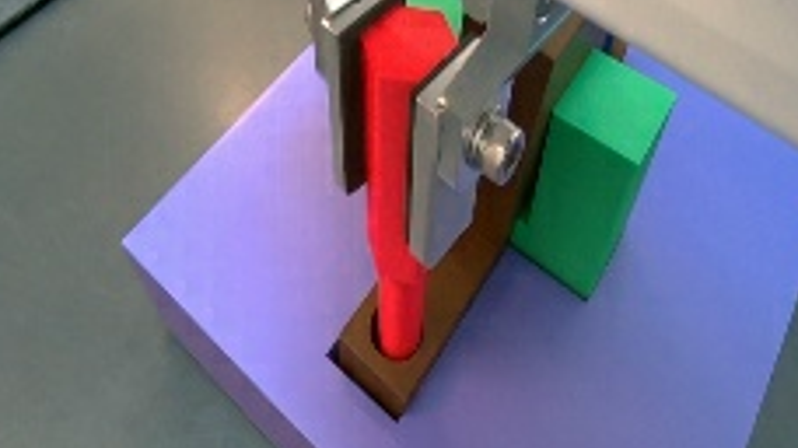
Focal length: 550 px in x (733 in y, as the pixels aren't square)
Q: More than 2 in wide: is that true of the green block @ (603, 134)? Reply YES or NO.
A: NO.
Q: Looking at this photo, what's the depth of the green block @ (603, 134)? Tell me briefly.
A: Somewhere near 6.8 in.
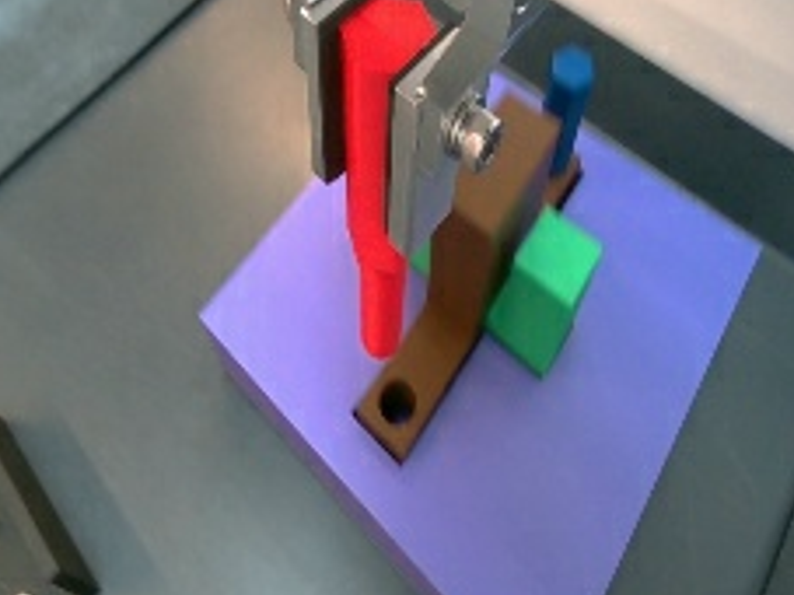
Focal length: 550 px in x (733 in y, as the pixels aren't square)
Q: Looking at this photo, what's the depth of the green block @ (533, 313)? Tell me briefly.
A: Somewhere near 10.3 in.
